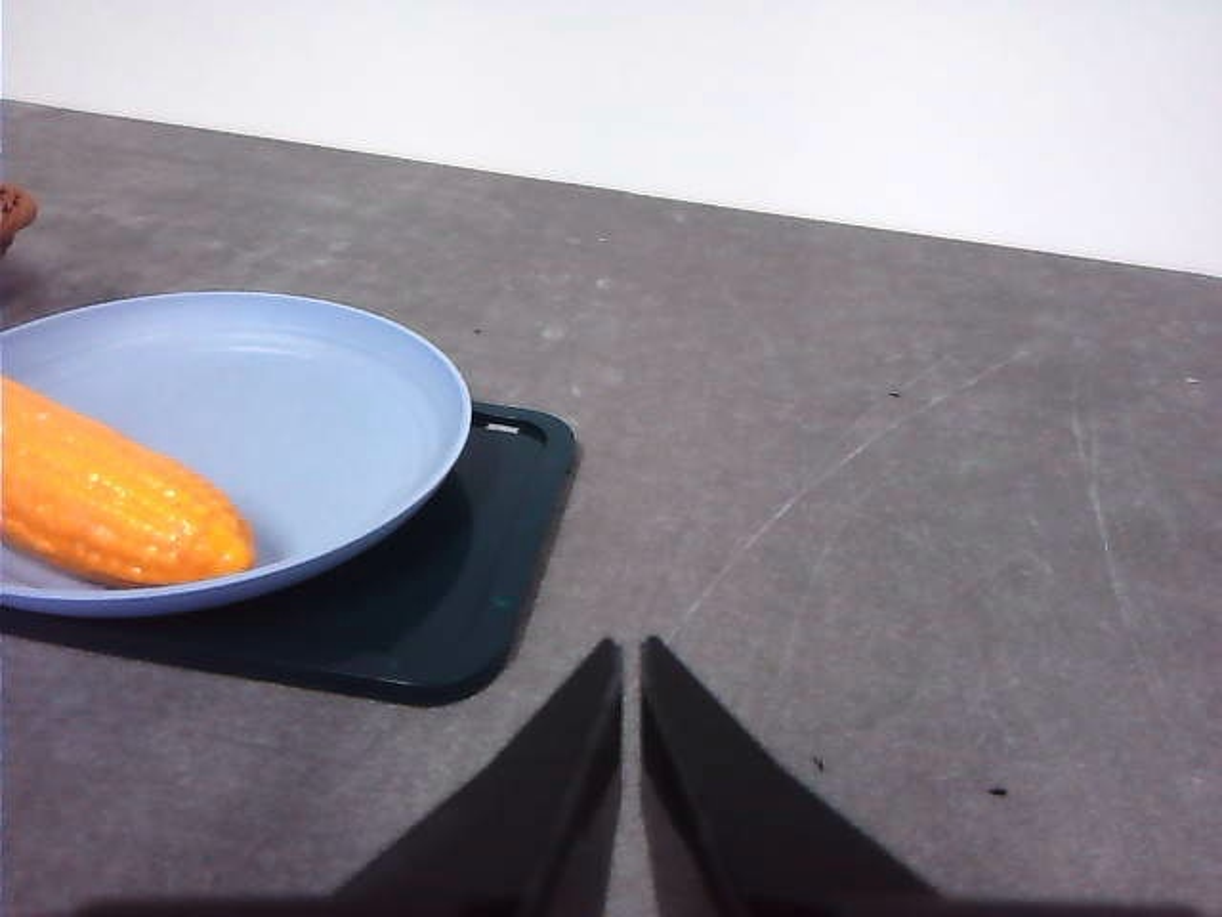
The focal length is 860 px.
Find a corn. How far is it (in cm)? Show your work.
Position in the image: (100, 505)
Opposite edges: (77, 574), (138, 445)
Span in the image = sqrt((138 - 77)^2 + (574 - 445)^2) = 143 px
Physical span ≈ 4.3 cm
Distance from the camera = focal length * physical span / span in the image = 860 * 4.3 / 143 = 25.9 cm
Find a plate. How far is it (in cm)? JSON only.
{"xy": [316, 409], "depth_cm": 36.8}
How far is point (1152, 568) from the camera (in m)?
0.357
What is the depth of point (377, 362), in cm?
38.4
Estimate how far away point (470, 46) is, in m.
0.673
